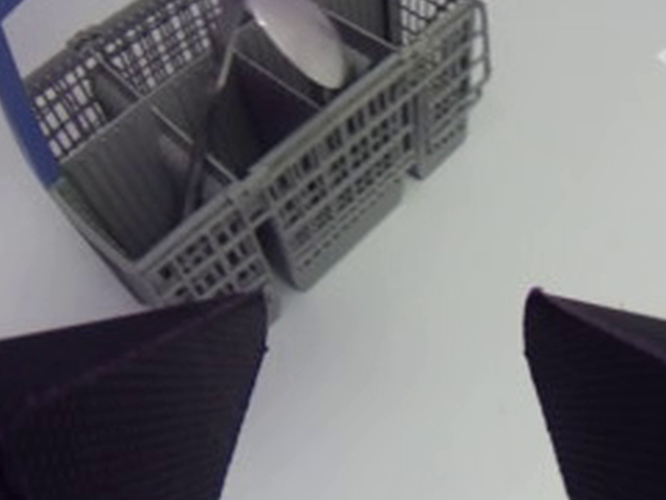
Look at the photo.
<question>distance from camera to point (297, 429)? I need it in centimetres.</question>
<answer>I'd say 31.1 centimetres.</answer>
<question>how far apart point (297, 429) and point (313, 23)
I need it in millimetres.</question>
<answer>I get 203 millimetres.</answer>
